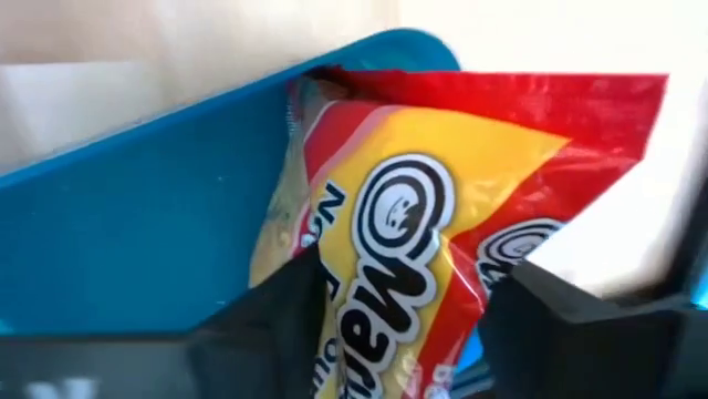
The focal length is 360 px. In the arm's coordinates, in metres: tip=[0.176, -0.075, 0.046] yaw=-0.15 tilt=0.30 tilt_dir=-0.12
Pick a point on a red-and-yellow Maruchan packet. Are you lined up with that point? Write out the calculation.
Red-and-yellow Maruchan packet: at (444, 170)
Where the gripper would land: (387, 261)
Error right in the picture: about -0.002 m
Error up in the picture: about 0.036 m
Picture right, in the arm's axes = (cos(yaw), sin(yaw)) = (cos(-0.15), sin(-0.15)) = (0.989, -0.149)
Picture up, in the arm's axes = (-sin(yaw), cos(yaw)) = (0.149, 0.989)
Move = error right * picture right + error up * picture up = -0.002 * (0.989, -0.149) + 0.036 * (0.149, 0.989) = (0.003, 0.036) m
Target = tip + move = (0.176, -0.075) + (0.003, 0.036) = (0.179, -0.039) m
Length of the move = sqrt(0.003^2 + 0.036^2) = 0.036 m
Lined up (within 0.02 m)? 0.036 >= 0.02, so no
